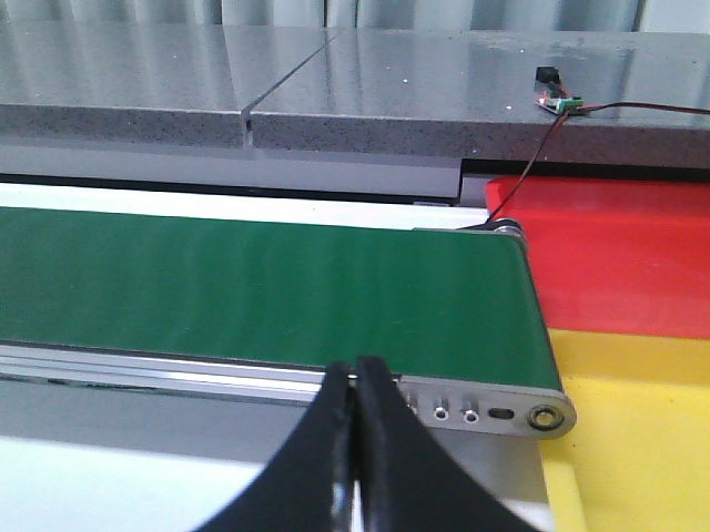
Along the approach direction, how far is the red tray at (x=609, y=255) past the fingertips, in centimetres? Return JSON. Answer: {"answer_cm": 35.6}
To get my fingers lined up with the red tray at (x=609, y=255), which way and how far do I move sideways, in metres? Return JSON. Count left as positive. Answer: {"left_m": -0.221}
